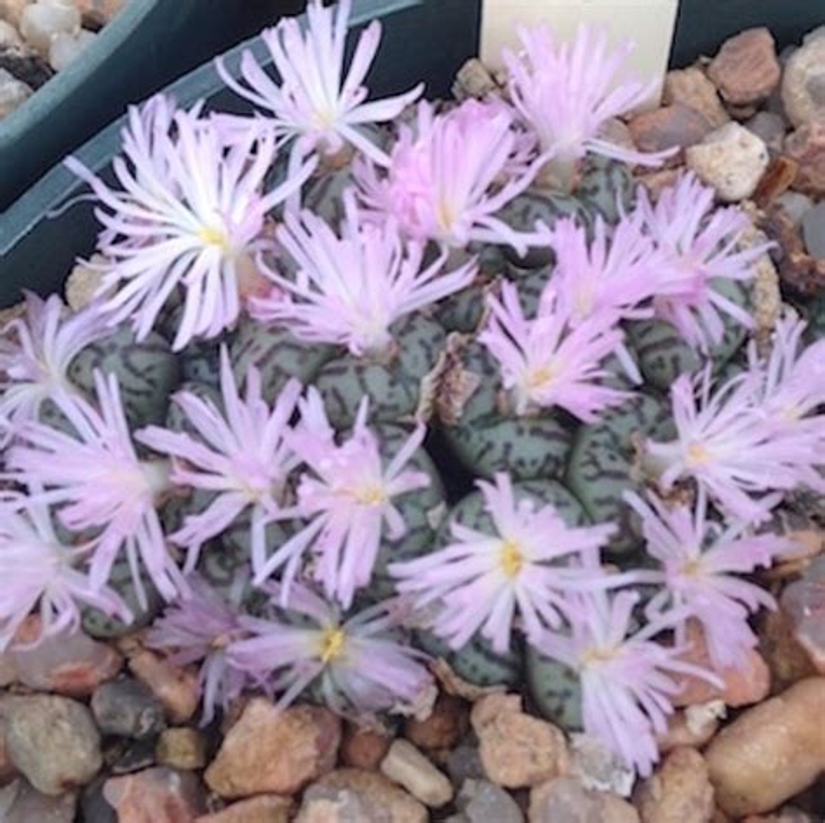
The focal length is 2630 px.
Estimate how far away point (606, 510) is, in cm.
22.3
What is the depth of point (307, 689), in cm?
23.3
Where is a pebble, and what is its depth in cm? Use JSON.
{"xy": [275, 750], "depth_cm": 23.1}
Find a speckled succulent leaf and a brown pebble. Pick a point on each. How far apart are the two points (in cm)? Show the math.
Speckled succulent leaf: at (411, 510), depth ≈ 22.0 cm
Brown pebble: at (747, 66), depth ≈ 26.8 cm
Gap across the image ≈ 5.5 cm
Depth gap = 26.8 - 22.0 = 4.8 cm
Straight-line distance = √(gap across the image² + depth gap²) = √(5.5² + 4.8²) = 7.3 cm
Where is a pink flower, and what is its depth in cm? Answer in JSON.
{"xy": [183, 218], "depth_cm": 23.1}
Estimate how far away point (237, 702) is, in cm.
23.6
